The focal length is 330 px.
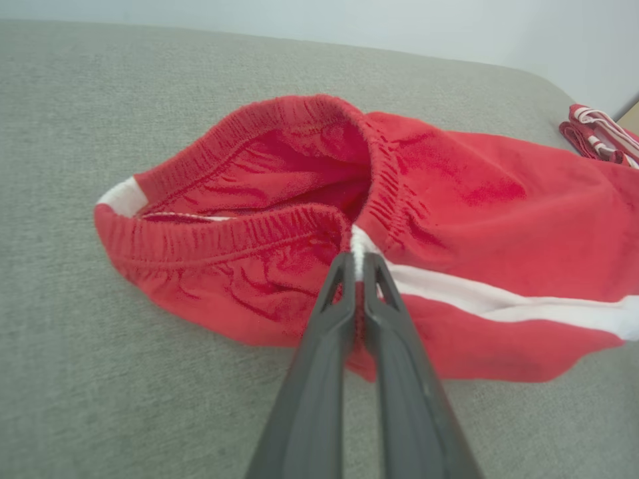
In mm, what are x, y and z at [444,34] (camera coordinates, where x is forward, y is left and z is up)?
(568, -226, 373)

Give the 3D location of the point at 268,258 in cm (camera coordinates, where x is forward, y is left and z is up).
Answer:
(14.8, 2.3, -0.9)

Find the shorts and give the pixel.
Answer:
(505, 219)

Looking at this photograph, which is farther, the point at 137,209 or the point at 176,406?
the point at 137,209

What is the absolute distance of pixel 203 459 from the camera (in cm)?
11.4

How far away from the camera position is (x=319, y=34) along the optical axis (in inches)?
19.55

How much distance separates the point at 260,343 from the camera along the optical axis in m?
0.136

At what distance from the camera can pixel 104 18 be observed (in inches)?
15.73

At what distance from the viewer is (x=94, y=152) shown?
0.566 feet

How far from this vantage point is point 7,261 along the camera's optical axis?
0.132 m

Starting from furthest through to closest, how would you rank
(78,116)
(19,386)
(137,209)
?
(78,116), (137,209), (19,386)

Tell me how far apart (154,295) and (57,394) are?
0.149ft

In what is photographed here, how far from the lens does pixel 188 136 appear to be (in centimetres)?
19.4

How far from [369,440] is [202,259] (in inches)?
4.19

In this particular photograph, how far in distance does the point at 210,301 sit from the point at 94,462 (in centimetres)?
6.5

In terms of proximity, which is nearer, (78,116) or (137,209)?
(137,209)

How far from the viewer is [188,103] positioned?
0.213 metres

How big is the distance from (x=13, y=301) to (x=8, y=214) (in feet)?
0.139
